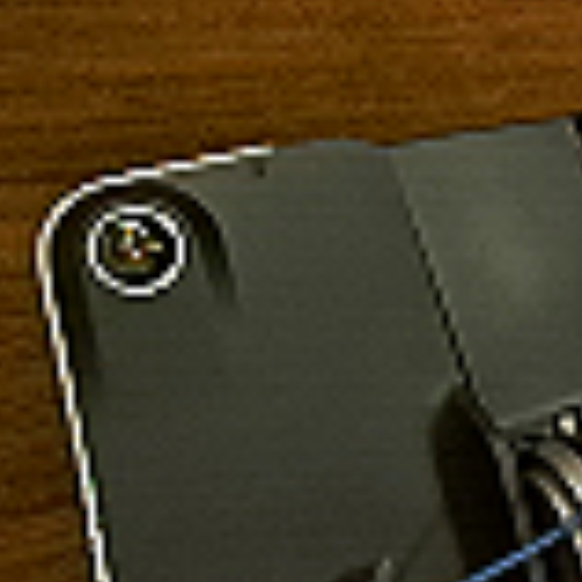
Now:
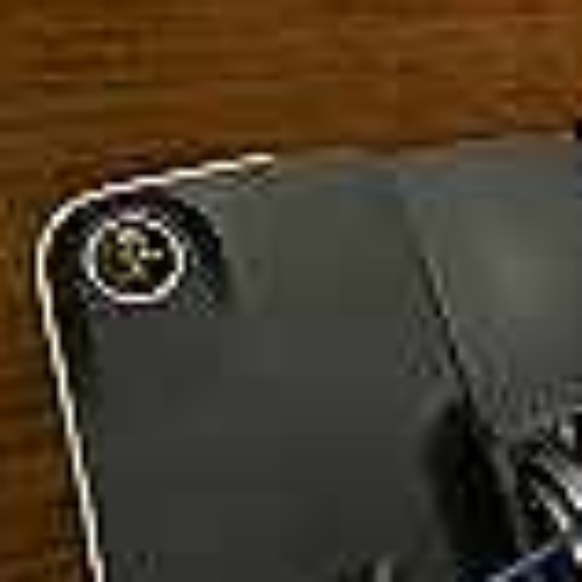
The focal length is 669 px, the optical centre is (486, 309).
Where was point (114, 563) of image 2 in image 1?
[115, 550]
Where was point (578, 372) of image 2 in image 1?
[578, 363]
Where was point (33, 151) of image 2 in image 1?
[32, 143]
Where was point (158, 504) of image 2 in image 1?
[160, 495]
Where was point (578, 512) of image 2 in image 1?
[578, 501]
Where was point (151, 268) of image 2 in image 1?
[150, 258]
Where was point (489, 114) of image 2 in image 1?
[491, 107]
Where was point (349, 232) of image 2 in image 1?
[350, 223]
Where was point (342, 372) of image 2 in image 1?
[343, 363]
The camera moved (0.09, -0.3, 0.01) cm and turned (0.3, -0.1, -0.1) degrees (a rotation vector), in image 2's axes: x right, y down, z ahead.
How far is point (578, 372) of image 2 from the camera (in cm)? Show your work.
In image 1: (578, 363)
Lens distortion: small
With the camera's turn undone = (578, 363) rotated by (-0.3, 0.1, 0.1) degrees = (579, 367)
Disparity in y = 367 - 372 = -5 px, too small to triangulate
Depth by eye: about 49.9 cm
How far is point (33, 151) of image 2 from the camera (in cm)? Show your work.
In image 1: (32, 143)
Lens distortion: small
With the camera's turn undone = (32, 143) rotated by (-0.3, 0.1, 0.1) degrees = (35, 146)
Disparity in y = 146 - 151 = -5 px, too small to triangulate
Depth by eye: about 53.3 cm
